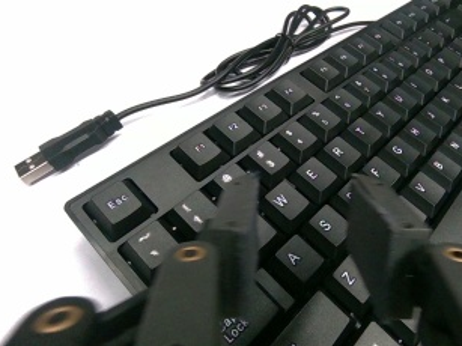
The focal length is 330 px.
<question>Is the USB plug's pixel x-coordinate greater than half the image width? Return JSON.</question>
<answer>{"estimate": "no"}</answer>
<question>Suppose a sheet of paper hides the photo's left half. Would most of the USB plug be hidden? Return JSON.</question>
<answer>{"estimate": "yes"}</answer>
